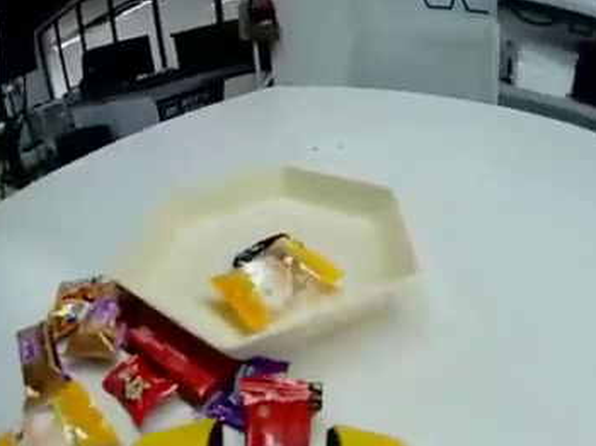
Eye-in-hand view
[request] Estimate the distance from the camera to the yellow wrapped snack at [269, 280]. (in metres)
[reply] 0.213 metres
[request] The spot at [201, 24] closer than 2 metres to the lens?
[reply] no
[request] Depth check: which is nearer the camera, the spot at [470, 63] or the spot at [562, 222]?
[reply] the spot at [562, 222]
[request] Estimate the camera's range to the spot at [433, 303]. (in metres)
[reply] 0.220 metres
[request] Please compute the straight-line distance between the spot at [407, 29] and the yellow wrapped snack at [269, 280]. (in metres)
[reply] 2.523 metres
